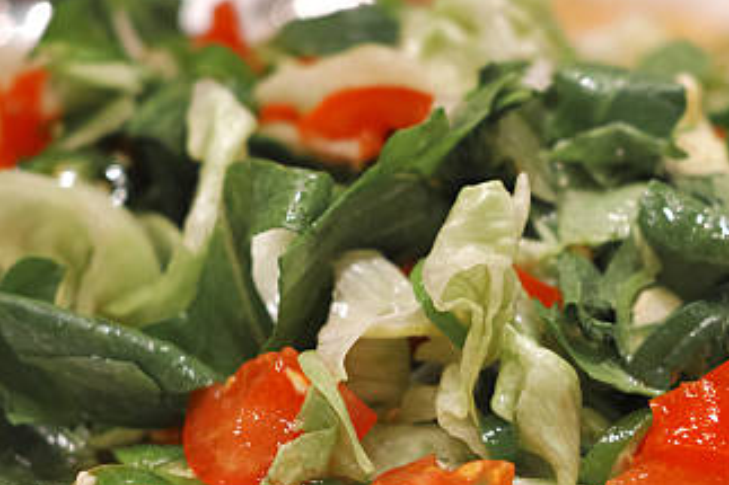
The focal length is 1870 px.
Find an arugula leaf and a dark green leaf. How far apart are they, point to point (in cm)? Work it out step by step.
Arugula leaf: at (55, 362), depth ≈ 30.0 cm
Dark green leaf: at (384, 206), depth ≈ 30.8 cm
Offset in the image plane ≈ 5.8 cm
Depth offset = 30.8 - 30.0 = 0.8 cm
Straight-line distance = √(offset in the image plane² + depth offset²) = √(5.8² + 0.8²) = 5.9 cm
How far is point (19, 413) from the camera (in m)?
0.300
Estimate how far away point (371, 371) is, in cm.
30.3
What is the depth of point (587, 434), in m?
0.299
